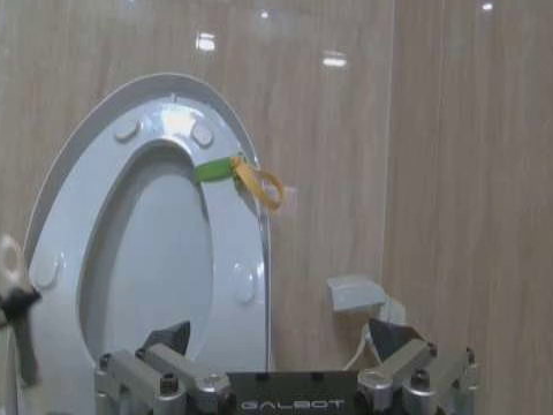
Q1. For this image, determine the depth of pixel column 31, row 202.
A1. 86cm from the camera.

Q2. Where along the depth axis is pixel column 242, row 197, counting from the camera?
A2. Its depth is about 59cm.

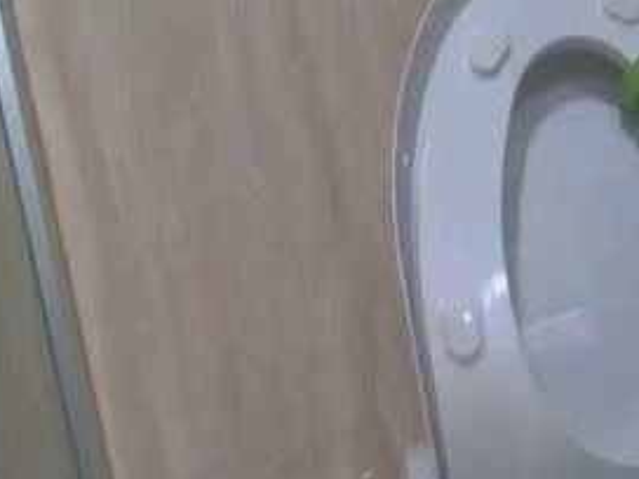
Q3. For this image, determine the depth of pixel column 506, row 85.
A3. 74cm from the camera.

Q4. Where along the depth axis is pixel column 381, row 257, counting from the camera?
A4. Its depth is about 100cm.

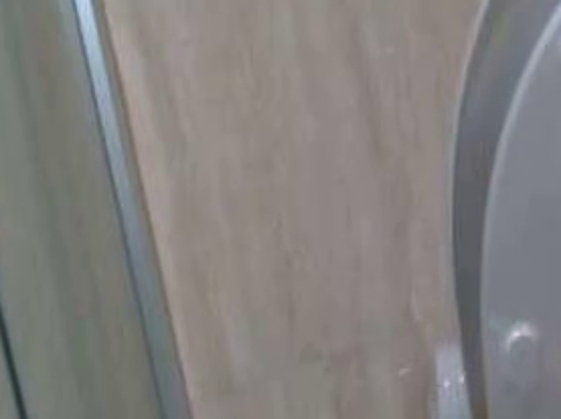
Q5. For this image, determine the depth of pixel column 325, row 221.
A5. 100cm from the camera.

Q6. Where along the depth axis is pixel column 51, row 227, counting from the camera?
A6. Its depth is about 80cm.

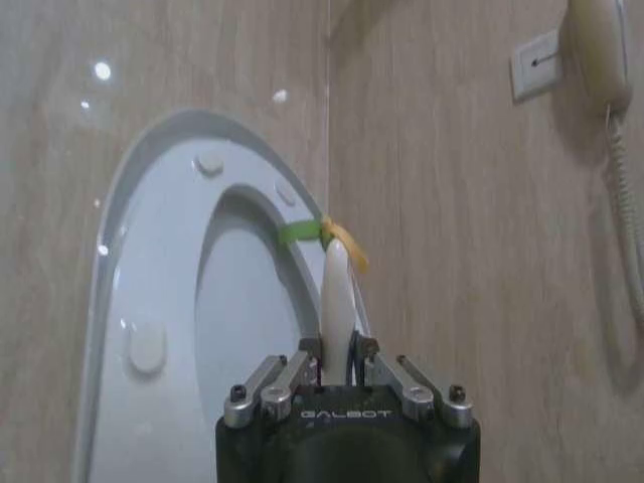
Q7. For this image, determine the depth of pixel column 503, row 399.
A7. 65cm from the camera.

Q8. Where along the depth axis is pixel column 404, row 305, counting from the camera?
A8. Its depth is about 84cm.

